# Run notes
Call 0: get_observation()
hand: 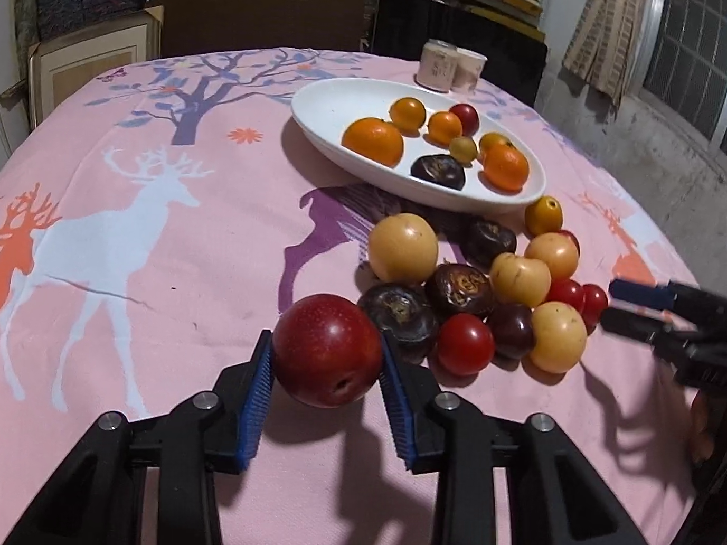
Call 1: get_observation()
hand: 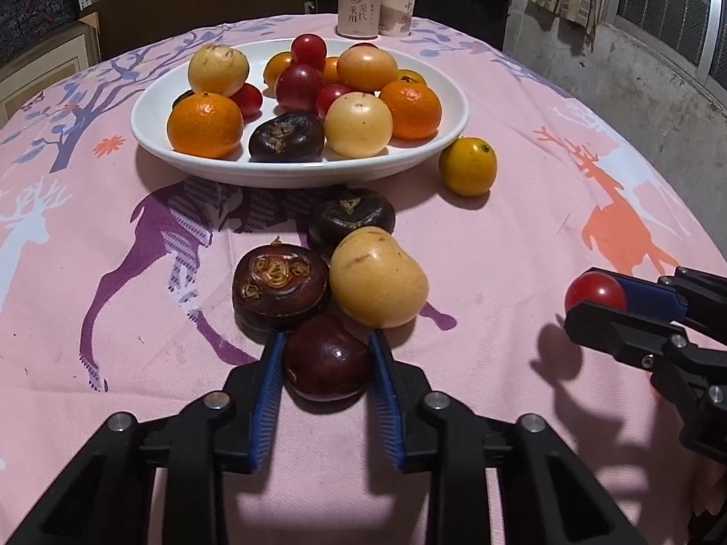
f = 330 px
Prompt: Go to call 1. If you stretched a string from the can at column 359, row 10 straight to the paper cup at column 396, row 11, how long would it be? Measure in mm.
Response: 71 mm.

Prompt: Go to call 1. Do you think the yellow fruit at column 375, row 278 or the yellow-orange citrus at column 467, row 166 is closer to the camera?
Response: The yellow fruit.

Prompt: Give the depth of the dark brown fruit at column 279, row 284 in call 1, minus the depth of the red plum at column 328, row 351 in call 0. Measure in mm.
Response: 29 mm.

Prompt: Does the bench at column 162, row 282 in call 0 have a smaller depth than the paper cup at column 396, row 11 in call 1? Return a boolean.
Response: True

